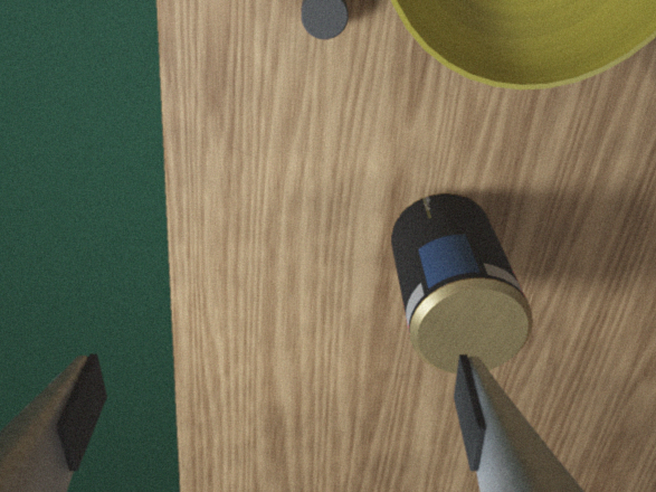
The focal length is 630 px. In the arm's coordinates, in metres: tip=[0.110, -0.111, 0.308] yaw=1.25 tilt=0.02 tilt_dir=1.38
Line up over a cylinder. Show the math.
Cylinder: at (324, 11)
Going straight down, the gripper lands at: (300, 24)
Offset right in the image ≈ 0.015 m
Offset up in the image ≈ 0.013 m
Image right, in the arm's axes = (cos(yaw), sin(yaw)) = (cos(1.25), sin(1.25)) = (0.315, 0.949)
Image up, in the arm's axes = (-sin(yaw), cos(yaw)) = (-0.949, 0.315)
Move = offset right × image right + offset up × image up = 0.015 × (0.315, 0.949) + 0.013 × (-0.949, 0.315) = (-0.008, 0.018) m
Target = tip + move = (0.110, -0.111) + (-0.008, 0.018) = (0.102, -0.093) m
Length of the move = √((-0.008)² + 0.018²) = 0.01970 m
Lined up before moving (within 0.02 m)? 0.01970 < 0.02, so yes
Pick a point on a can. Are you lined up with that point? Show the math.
Can: at (457, 284)
Going straight down, the gripper lands at: (300, 24)
Offset right in the image ≈ 0.090 m
Offset up in the image ≈ -0.122 m
Image right, in the arm's axes = (cos(yaw), sin(yaw)) = (cos(1.25), sin(1.25)) = (0.315, 0.949)
Image up, in the arm's axes = (-sin(yaw), cos(yaw)) = (-0.949, 0.315)
Move = offset right × image right + offset up × image up = 0.090 × (0.315, 0.949) + (-0.122) × (-0.949, 0.315) = (0.144, 0.047) m
Target = tip + move = (0.110, -0.111) + (0.144, 0.047) = (0.254, -0.064) m
Length of the move = √(0.144² + 0.047²) = 0.151 m
Lined up (within 0.02 m)? 0.151 ≥ 0.02, so no
